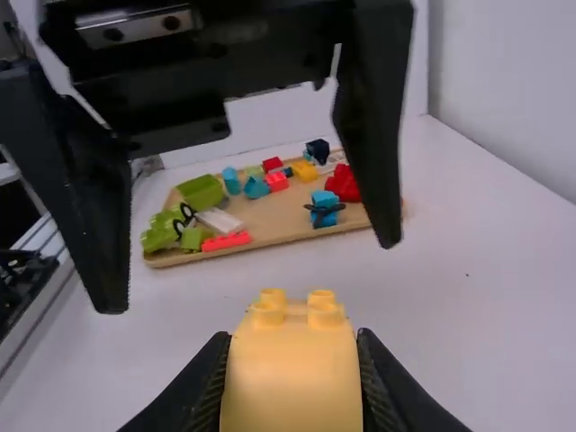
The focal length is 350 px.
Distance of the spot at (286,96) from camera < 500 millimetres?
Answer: No
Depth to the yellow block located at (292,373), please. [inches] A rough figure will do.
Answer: The yellow block located at (292,373) sits about 3 inches away.
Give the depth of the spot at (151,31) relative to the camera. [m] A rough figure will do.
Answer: 0.12 metres or so.
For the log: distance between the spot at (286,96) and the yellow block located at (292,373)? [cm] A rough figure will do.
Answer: It comes to 73 centimetres.
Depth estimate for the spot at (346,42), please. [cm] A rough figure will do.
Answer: Roughly 12 centimetres from the viewpoint.
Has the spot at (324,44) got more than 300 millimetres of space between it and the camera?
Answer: No
